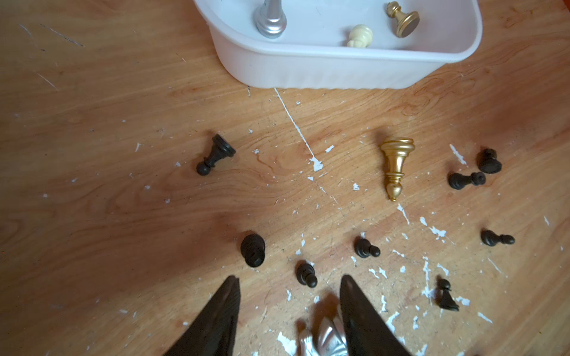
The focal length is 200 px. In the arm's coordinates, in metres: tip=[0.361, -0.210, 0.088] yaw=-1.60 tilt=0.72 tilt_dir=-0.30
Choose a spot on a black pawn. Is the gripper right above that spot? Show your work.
Black pawn: pixel (306, 274)
Where the gripper would land: (268, 258)
Gap right in the image ≈ 0.027 m
Gap up in the image ≈ -0.010 m
Image right, in the arm's axes = (cos(yaw), sin(yaw)) = (cos(-1.60), sin(-1.60)) = (-0.029, -1.000)
Image up, in the arm's axes = (-sin(yaw), cos(yaw)) = (1.000, -0.029)
Move = gap right × image right + gap up × image up = 0.027 × (-0.029, -1.000) + (-0.010) × (1.000, -0.029) = (-0.011, -0.027) m
Goal = tip + move = (0.361, -0.210) + (-0.011, -0.027) = (0.350, -0.237) m
Distance to move = √((-0.011)² + (-0.027)²) = 0.029 m
Lined up (within 0.02 m)? 0.029 ≥ 0.02, so no
